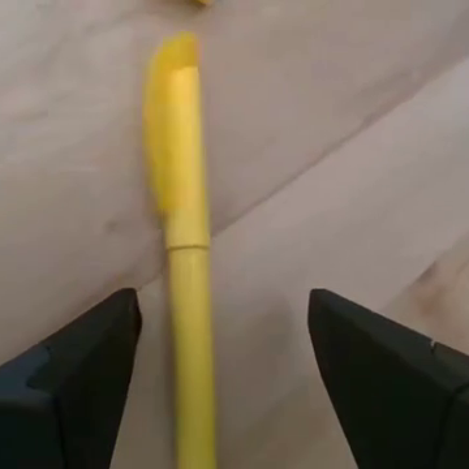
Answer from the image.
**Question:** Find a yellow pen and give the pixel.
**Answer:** column 183, row 223

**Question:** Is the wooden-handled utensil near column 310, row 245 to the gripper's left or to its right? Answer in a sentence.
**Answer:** I'd need a view that shows the wooden-handled utensil, and this one doesn't.

